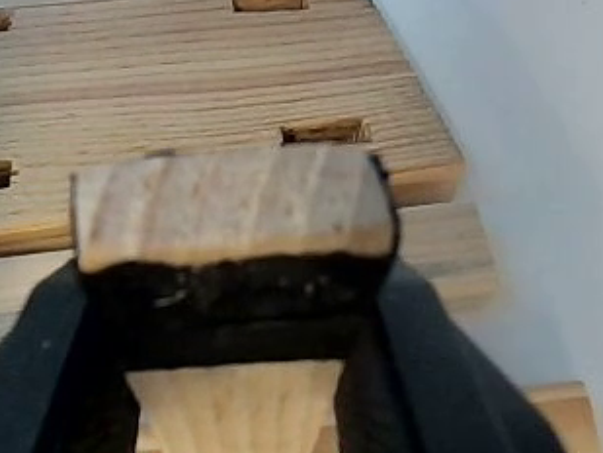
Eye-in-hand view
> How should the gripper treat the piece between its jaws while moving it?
It should keep a firm, steady hold and move slowly so that the piece does not slip or knock against anything nearby.
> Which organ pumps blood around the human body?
The heart.
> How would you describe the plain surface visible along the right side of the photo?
It is a smooth, pale surface with a whitish-blue tint.
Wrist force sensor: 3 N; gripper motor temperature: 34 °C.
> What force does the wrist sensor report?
The wrist sensor reports a force of 3 N.
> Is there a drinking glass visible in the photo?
No, there is not.
> Let me check the distance from point (332,59) to the point at (233,229). Use centimetres.
20.1 cm
